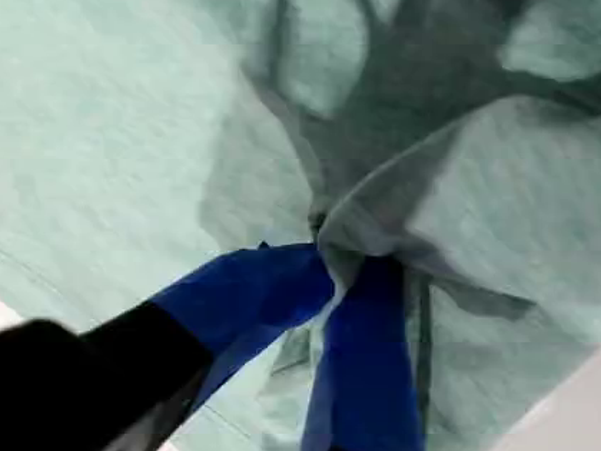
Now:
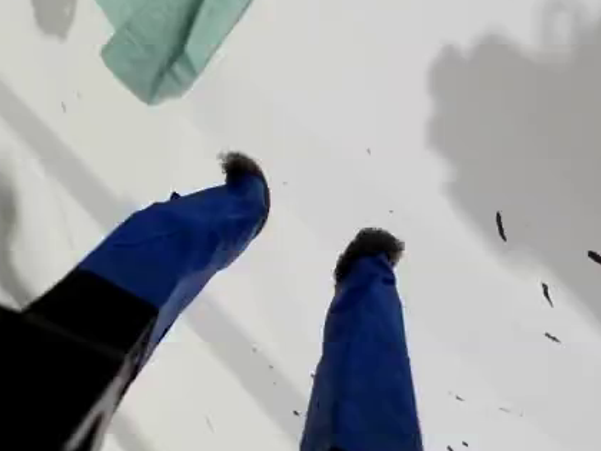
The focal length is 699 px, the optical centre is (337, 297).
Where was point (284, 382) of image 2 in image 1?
out of view
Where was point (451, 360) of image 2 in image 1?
out of view
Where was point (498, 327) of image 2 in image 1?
out of view
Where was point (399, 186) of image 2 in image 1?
out of view
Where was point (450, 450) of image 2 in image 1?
out of view
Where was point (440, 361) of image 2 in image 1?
out of view
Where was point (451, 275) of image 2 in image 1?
out of view
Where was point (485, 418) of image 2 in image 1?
out of view
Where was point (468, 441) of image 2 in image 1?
out of view
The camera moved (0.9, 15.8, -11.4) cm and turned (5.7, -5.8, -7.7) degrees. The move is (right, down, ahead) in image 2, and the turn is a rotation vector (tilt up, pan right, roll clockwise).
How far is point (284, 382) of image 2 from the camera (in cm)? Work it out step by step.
Same point in image 1: out of view, so can't triangulate
Depth by eye: about 35.1 cm
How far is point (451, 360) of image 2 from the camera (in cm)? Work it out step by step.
Same point in image 1: out of view, so can't triangulate
Depth by eye: about 27.9 cm
